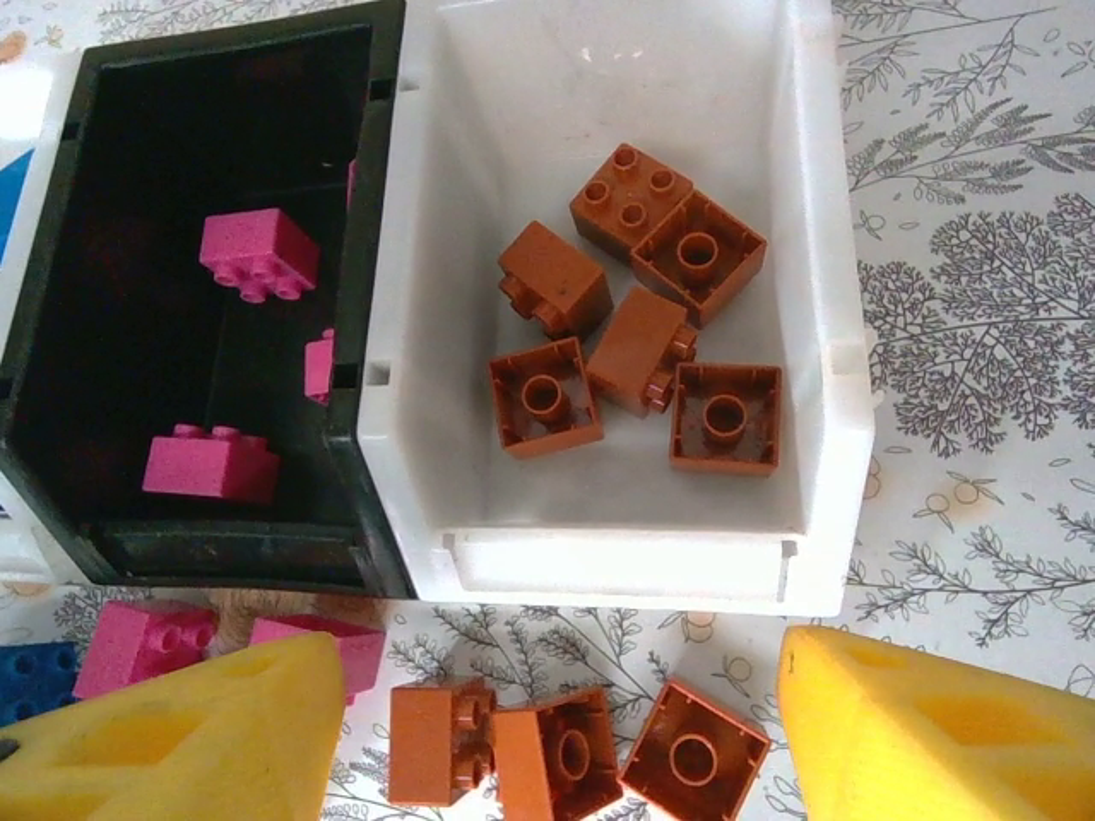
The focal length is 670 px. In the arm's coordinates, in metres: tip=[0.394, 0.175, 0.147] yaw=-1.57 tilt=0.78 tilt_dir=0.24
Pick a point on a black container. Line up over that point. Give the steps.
Black container: pixel (245, 118)
Where the gripper would land: (650, 642)
Offset right in the image ≈ -0.131 m
Offset up in the image ≈ 0.185 m
Image right, in the arm's axes = (cos(yaw), sin(yaw)) = (cos(-1.57), sin(-1.57)) = (0.001, -1.000)
Image up, in the arm's axes = (-sin(yaw), cos(yaw)) = (1.000, 0.001)
Move = offset right * image right + offset up * image up = -0.131 * (0.001, -1.000) + 0.185 * (1.000, 0.001) = (0.185, 0.131) m
New position = tip + move = (0.394, 0.175) + (0.185, 0.131) = (0.579, 0.306) m
Distance to move = sqrt(0.185^2 + 0.131^2) = 0.227 m
Lined up before the move (within 0.02 m)? 0.227 >= 0.02, so no
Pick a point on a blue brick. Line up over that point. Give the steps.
Blue brick: pixel (36, 671)
Where the gripper would land: (650, 642)
Offset right in the image ≈ -0.221 m
Offset up in the image ≈ -0.007 m
Image right, in the arm's axes = (cos(yaw), sin(yaw)) = (cos(-1.57), sin(-1.57)) = (0.001, -1.000)
Image up, in the arm's axes = (-sin(yaw), cos(yaw)) = (1.000, 0.001)
Move = offset right * image right + offset up * image up = -0.221 * (0.001, -1.000) + (-0.007) * (1.000, 0.001) = (-0.007, 0.221) m
New position = tip + move = (0.394, 0.175) + (-0.007, 0.221) = (0.387, 0.396) m
Distance to move = sqrt((-0.007)^2 + 0.221^2) = 0.221 m
Lined up before the move (within 0.02 m)? 0.221 >= 0.02, so no
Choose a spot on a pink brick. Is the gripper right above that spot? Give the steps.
Pink brick: pixel (257, 252)
Where the gripper would land: (650, 642)
Offset right in the image ≈ -0.131 m
Offset up in the image ≈ 0.139 m
Image right, in the arm's axes = (cos(yaw), sin(yaw)) = (cos(-1.57), sin(-1.57)) = (0.001, -1.000)
Image up, in the arm's axes = (-sin(yaw), cos(yaw)) = (1.000, 0.001)
Move = offset right * image right + offset up * image up = -0.131 * (0.001, -1.000) + 0.139 * (1.000, 0.001) = (0.139, 0.131) m
New position = tip + move = (0.394, 0.175) + (0.139, 0.131) = (0.533, 0.306) m
Distance to move = sqrt(0.139^2 + 0.131^2) = 0.191 m
Lined up (within 0.02 m)? 0.191 >= 0.02, so no
